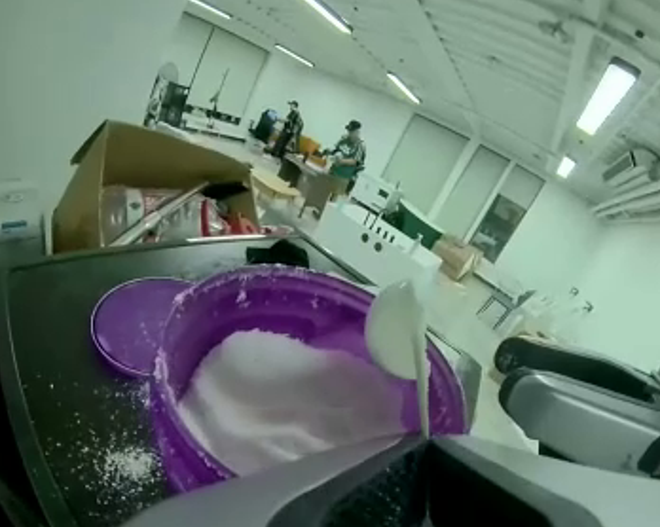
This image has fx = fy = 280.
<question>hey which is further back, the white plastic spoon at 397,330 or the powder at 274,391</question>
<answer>powder</answer>
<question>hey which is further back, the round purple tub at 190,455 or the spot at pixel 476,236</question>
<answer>spot at pixel 476,236</answer>
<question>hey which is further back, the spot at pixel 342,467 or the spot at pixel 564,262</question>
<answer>spot at pixel 564,262</answer>
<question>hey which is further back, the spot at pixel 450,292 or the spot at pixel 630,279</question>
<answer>spot at pixel 450,292</answer>
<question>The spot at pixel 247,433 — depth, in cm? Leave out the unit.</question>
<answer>16.0</answer>
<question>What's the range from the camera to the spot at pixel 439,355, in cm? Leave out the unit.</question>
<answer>18.1</answer>
